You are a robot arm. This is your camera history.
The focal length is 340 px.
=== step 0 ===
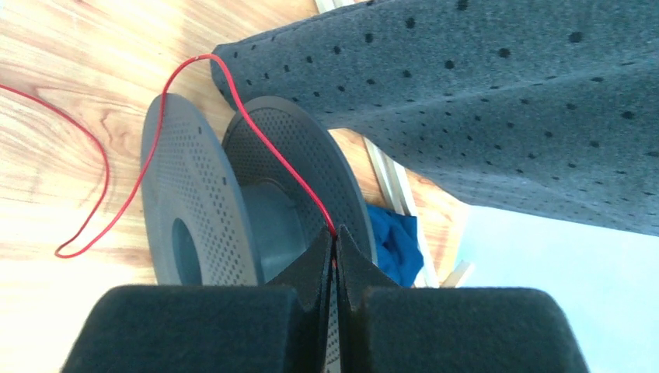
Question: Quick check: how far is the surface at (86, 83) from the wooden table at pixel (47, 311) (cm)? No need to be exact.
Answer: 17 centimeters

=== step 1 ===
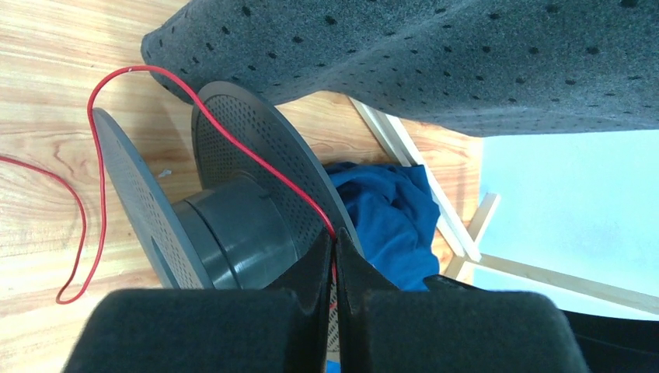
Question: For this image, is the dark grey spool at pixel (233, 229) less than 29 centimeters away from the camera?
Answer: Yes

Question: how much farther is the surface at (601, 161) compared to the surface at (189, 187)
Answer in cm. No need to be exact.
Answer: 22 centimeters

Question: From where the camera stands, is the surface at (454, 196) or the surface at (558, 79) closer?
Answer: The surface at (558, 79)

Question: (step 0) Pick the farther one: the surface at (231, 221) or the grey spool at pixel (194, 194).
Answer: The grey spool at pixel (194, 194)

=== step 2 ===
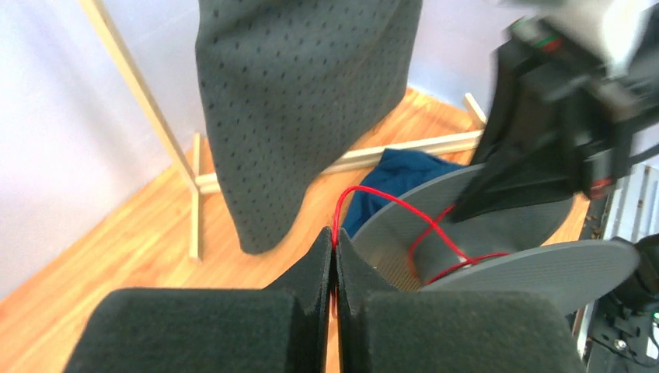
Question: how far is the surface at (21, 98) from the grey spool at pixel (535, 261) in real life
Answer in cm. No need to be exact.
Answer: 57 centimeters

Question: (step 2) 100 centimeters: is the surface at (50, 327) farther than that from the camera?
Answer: No

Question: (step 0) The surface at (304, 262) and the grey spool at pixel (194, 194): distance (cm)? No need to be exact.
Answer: 11 centimeters

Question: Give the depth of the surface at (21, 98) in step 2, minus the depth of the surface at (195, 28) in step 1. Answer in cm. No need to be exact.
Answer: 25 centimeters

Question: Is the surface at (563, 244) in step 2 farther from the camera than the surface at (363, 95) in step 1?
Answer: No

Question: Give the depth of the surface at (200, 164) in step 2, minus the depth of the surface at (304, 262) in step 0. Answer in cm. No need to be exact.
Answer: 53 centimeters

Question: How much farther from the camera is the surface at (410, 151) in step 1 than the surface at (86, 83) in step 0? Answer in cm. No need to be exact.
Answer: 17 centimeters

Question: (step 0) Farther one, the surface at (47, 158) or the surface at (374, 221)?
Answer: The surface at (374, 221)

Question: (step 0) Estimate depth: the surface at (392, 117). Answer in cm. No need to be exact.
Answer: 27 centimeters

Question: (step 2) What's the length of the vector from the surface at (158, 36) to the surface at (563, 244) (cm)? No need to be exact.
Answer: 59 centimeters

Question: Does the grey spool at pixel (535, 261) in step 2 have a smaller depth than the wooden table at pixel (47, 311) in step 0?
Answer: Yes

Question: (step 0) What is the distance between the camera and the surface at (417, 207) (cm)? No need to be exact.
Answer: 53 centimeters

